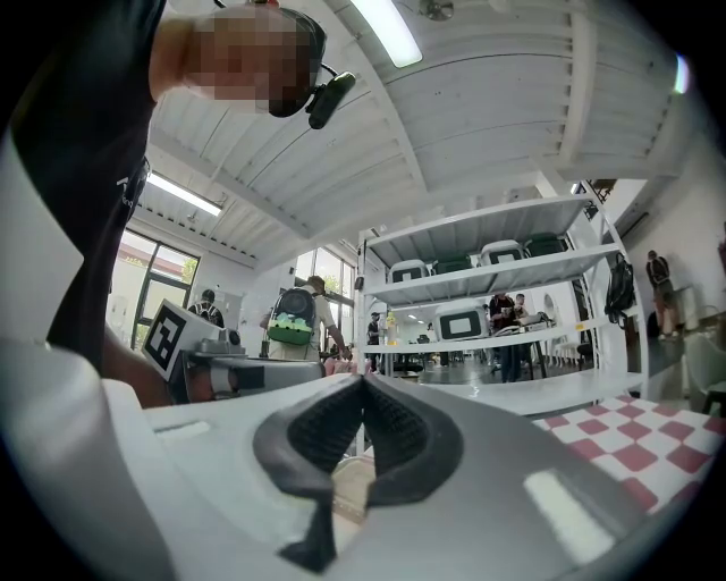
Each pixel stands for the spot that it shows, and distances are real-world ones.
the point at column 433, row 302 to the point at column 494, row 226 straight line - 0.89 m
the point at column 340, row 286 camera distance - 7.27 m
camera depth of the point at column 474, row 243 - 1.40 m
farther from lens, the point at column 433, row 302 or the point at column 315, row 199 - the point at column 315, row 199
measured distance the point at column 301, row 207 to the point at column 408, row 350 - 2.47 m
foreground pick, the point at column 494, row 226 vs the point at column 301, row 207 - the point at column 494, row 226
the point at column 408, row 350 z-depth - 1.02 m
